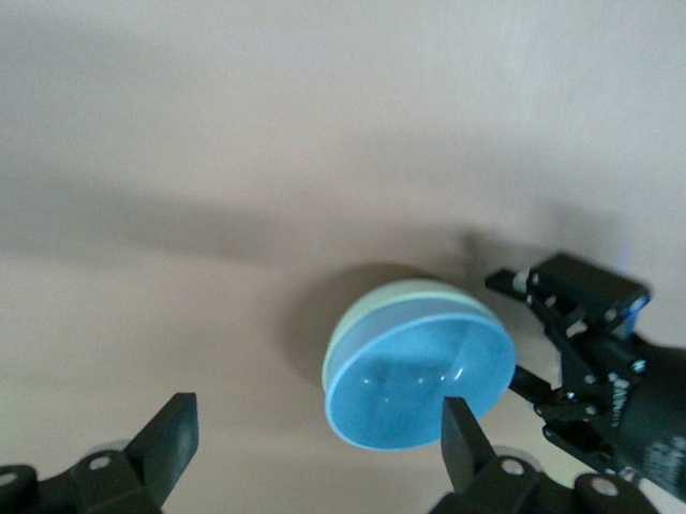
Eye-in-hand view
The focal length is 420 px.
### Find a green bowl and give the pixel.
(345,320)

### What is the depth value of the point at (135,232)? Roughly is fine.
0.28 m

### What's the depth of the point at (117,247) in this frame? Roughly is fine.
0.29 m

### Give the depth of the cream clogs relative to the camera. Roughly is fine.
Cream clogs not found

### Do you have the blue bowl in sight?
Yes

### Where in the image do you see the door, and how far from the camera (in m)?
Not in this picture

